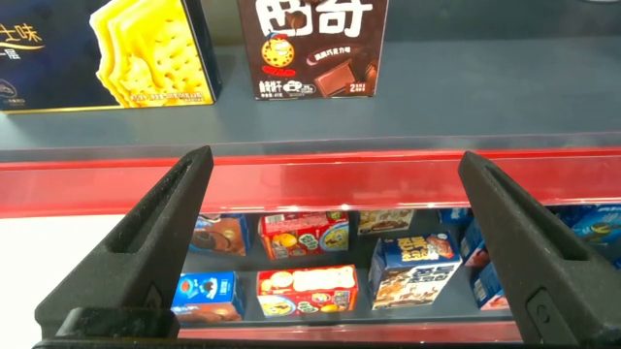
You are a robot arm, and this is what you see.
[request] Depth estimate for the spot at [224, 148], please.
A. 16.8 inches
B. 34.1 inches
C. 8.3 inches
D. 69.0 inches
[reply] C
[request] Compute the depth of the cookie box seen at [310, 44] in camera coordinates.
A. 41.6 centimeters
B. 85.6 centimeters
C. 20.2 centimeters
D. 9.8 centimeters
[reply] C
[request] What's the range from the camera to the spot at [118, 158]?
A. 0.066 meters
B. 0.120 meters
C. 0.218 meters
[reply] C
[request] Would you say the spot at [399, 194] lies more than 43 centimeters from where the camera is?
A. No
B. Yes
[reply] A
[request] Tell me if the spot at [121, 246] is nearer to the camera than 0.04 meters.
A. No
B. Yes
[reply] A
